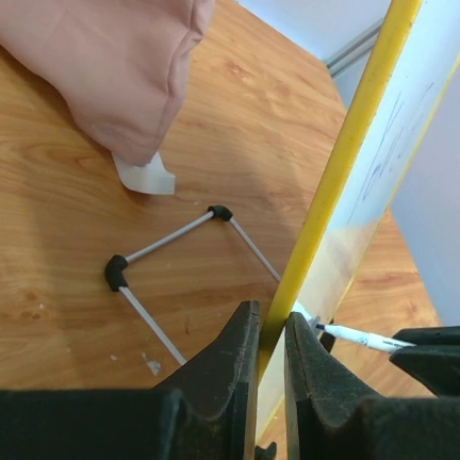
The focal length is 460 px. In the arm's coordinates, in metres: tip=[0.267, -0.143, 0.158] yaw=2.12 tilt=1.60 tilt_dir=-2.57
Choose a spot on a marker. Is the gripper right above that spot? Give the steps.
Marker: pixel (374, 341)
Where the gripper would land: (272, 317)
Gap right in the picture ≈ 0.138 m
Gap up in the picture ≈ 0.073 m, after correcting for the viewing angle (in raw pixels, the point is below the landing spot)
Picture right, in the arm's axes = (cos(yaw), sin(yaw)) = (cos(2.12), sin(2.12)) = (-0.522, 0.853)
Picture up, in the arm's axes = (-sin(yaw), cos(yaw)) = (-0.853, -0.522)
Move = gap right * picture right + gap up * picture up = 0.138 * (-0.522, 0.853) + 0.073 * (-0.853, -0.522) = (-0.134, 0.080) m
Goal = tip + move = (0.267, -0.143) + (-0.134, 0.080) = (0.133, -0.063) m
Distance to move = sqrt((-0.134)^2 + 0.080^2) = 0.156 m
Lined up (within 0.02 m)? 0.156 >= 0.02, so no
